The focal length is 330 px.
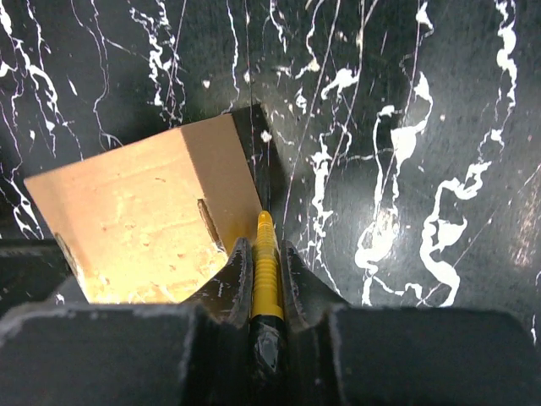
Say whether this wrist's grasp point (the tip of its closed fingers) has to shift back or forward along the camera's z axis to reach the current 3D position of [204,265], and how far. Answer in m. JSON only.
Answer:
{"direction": "forward", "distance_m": 0.028}

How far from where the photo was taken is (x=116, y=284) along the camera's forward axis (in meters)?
0.20

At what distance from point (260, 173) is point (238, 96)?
50mm

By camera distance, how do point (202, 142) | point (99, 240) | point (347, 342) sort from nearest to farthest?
point (347, 342) < point (202, 142) < point (99, 240)

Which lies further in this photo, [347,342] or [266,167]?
[266,167]

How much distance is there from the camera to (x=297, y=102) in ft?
0.63

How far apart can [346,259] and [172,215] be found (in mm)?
116

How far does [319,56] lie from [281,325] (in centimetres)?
14.8

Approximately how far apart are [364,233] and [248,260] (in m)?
0.12

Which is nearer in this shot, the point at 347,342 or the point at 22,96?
the point at 347,342

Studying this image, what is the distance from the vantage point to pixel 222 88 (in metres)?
0.20

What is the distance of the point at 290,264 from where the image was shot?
11.1cm

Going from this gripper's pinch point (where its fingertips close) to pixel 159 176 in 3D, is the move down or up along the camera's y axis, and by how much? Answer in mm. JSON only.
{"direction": "up", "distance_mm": 34}

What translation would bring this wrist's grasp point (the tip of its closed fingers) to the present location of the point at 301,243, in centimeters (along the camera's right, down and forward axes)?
(2.0, 0.5, 7.7)

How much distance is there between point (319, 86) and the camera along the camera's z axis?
18.6 cm

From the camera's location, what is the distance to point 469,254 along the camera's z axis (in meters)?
0.20

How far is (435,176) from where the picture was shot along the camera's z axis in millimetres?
187

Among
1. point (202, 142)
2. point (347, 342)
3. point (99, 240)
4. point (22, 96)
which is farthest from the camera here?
point (22, 96)

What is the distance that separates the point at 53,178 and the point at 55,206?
0.72 inches

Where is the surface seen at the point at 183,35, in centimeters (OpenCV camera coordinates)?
(-5.4, -10.2, 19.6)

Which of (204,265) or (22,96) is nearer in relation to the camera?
(204,265)

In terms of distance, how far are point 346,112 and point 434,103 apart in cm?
4.6

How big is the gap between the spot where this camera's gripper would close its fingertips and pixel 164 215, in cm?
6.2

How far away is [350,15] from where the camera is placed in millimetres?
170

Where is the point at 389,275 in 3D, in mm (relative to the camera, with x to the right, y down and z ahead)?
(76, 45, 217)

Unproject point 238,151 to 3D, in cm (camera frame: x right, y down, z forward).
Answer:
(-2.2, -3.4, 20.5)

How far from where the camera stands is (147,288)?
0.20 meters
